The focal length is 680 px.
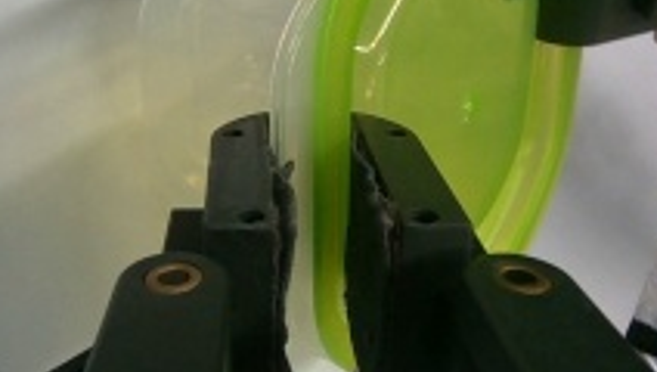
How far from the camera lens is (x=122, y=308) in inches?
2.53

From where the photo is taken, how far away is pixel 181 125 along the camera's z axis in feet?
0.554

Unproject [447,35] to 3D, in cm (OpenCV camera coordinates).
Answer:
(2.6, -3.3, 15.0)

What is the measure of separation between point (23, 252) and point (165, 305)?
0.270ft

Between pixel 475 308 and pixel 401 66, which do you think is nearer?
pixel 475 308

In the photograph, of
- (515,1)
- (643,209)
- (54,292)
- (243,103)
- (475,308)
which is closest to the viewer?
(475,308)

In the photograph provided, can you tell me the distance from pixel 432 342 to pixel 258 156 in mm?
34

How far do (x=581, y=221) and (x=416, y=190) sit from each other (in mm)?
201

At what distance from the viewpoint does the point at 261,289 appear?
7.9cm

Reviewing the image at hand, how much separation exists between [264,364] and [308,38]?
0.159 feet

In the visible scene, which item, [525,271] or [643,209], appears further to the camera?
[643,209]

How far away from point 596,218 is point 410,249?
0.714ft

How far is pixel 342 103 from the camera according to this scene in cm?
10.1

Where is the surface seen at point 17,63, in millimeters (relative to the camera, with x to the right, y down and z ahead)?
(-72, -28, 147)

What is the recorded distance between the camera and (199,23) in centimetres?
18.3

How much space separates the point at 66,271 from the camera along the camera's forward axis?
0.138 meters

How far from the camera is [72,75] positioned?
15.5 centimetres

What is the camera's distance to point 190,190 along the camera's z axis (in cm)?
16.4

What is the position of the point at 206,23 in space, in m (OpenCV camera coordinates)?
(-0.034, -0.046, 0.184)

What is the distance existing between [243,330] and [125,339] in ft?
0.068

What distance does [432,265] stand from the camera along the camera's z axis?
0.078 m

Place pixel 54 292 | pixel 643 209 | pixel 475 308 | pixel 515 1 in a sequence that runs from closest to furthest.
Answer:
pixel 475 308 → pixel 54 292 → pixel 515 1 → pixel 643 209

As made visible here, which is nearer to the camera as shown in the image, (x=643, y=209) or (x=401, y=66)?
(x=401, y=66)
